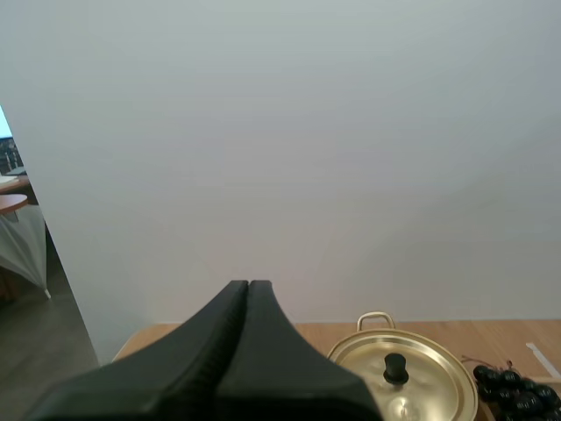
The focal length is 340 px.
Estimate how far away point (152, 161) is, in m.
0.531
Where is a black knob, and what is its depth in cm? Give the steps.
Pixel: (396, 374)
Edges: (396, 353), (396, 384)
Size in the image = 384 - 353 = 31 px
True size: about 3.3 cm
Depth = focal length * true size / size in the image = 340 * 3.3 / 31 = 36.2 cm
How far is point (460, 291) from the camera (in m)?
0.565
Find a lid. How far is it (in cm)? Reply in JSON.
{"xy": [415, 381], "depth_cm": 38.0}
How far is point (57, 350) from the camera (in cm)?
153.0
